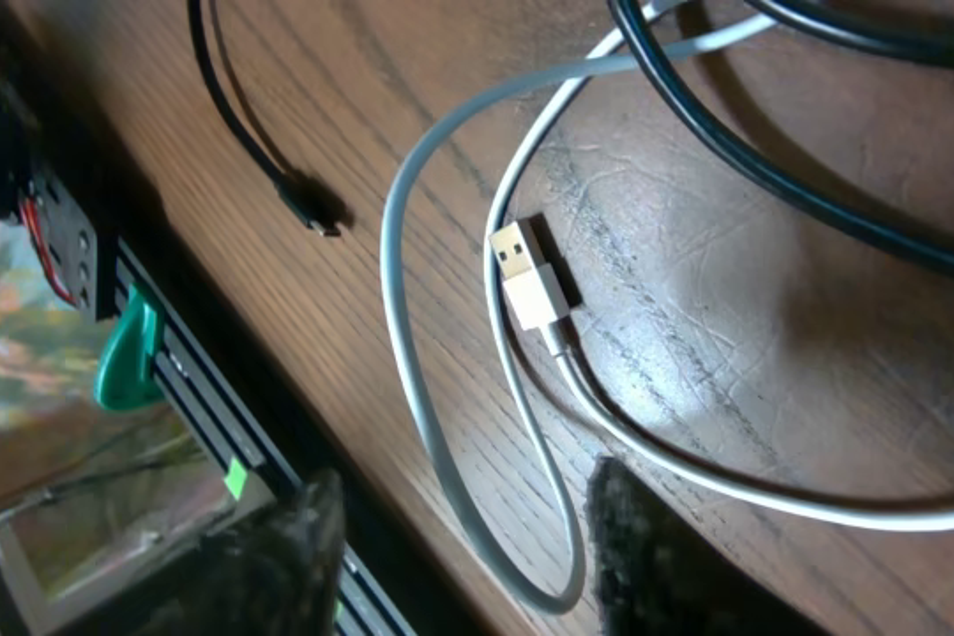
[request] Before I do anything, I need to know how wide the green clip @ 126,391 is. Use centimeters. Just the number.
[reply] 2.5
